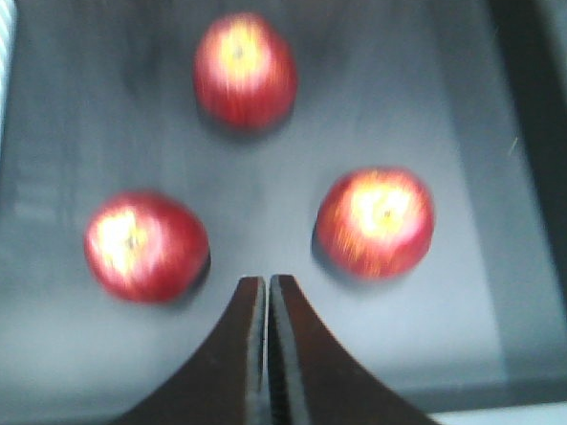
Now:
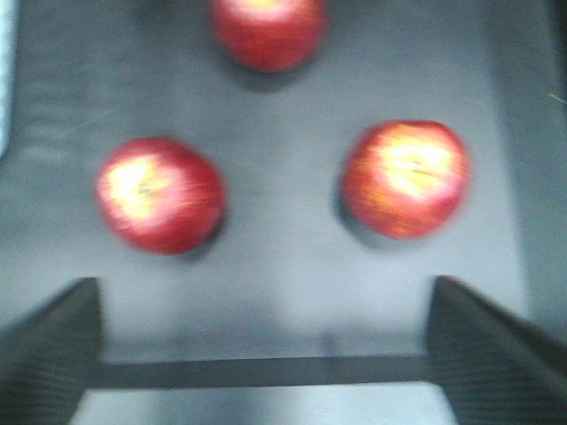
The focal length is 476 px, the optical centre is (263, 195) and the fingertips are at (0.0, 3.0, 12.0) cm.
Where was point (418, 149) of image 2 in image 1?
[385, 195]
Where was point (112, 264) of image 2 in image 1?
[99, 317]
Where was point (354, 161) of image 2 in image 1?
[329, 208]
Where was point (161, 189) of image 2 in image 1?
[145, 241]
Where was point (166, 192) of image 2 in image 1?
[150, 244]
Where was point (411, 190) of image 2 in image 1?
[381, 233]
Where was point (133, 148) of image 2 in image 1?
[118, 204]
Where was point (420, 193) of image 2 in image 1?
[389, 236]
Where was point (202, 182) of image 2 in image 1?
[184, 233]
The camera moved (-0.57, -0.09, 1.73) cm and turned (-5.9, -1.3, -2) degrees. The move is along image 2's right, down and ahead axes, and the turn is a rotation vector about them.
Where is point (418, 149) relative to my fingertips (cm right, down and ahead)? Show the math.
Match in image 1: (385, 195)
Lens distortion: small
Corrected for the turn = (385, 195) rotated by (5.9, 1.3, 2) degrees = (398, 150)
Shift in x = 398 - 418 = -20 px
Pixels from centre = 398 - 263 = 135 px
Depth = (focal length × move right - pixels from centre × move ahead) / shift = (476 × (-0.57) - 135 × 1.73) / (-20) = (-271.32 - 233.55) / (-20) = -504.87 / (-20) = 25.2 cm
Right of the camera = (x - centre x) × depth / focal length = (418 - 263) × 25.2 / 476 = 8.2 cm
Down from the camera = (y - centre y) × depth / focal length = (149 - 195) × 25.2 / 476 = -2.4 cm
Offset = (right, down, depth) - fingertips = (8.2, -2.4, 25.2) - (0.0, 3.0, 12.0) = (8.2, -5.4, 13.2) cm
Would closing now pinch that exact spot? no
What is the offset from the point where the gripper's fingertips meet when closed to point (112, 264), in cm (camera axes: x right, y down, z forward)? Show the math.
Match in image 1: (99, 317)
Lens distortion: small
Corrected for the turn = (99, 317) rotated by (5.9, 1.3, 2) degrees = (111, 260)
Shift in y = 260 - 264 = -4 px, too small to triangulate
Estimated depth ≈ 33.3 cm
Right of the camera = (x - centre x) × depth / focal length = (112 - 263) × 33.3 / 476 = -10.6 cm
Down from the camera = (y - centre y) × depth / focal length = (264 - 195) × 33.3 / 476 = 4.8 cm
Offset = (right, down, depth) - fingertips = (-10.6, 4.8, 33.3) - (0.0, 3.0, 12.0) = (-10.6, 1.8, 21.3) cm
Would closing now pinch that exact spot? no
